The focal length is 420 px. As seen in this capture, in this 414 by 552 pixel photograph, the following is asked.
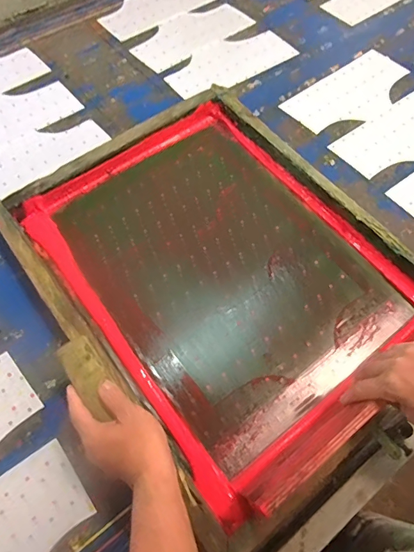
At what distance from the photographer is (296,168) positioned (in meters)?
0.776

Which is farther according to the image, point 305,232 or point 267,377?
point 305,232

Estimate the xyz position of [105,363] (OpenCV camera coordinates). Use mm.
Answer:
(-137, 120, 561)

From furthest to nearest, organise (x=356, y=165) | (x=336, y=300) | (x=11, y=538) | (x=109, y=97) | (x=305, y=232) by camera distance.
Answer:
(x=109, y=97), (x=356, y=165), (x=305, y=232), (x=336, y=300), (x=11, y=538)

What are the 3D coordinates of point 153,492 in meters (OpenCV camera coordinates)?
(-0.056, 0.229, 0.427)

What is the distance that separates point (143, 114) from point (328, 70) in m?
0.444

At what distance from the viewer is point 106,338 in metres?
0.643

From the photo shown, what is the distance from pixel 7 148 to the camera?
0.870m

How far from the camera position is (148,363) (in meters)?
0.623

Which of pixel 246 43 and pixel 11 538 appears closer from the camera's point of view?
pixel 11 538

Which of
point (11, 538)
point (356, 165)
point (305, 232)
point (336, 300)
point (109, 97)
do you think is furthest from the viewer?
point (109, 97)

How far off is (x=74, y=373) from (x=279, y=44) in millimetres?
913

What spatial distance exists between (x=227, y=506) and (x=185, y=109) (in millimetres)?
720

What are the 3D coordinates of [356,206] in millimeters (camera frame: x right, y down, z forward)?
(259, -119, 718)

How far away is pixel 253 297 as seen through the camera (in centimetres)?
67.6

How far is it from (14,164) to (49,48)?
1.288ft

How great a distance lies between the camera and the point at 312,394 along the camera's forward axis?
0.594 metres

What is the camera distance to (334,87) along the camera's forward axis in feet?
3.145

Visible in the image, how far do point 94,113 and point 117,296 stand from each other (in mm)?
458

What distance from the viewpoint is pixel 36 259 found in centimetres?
67.5

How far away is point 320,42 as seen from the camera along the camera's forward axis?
1051 mm

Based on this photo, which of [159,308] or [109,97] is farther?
[109,97]

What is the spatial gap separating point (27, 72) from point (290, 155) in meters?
0.662
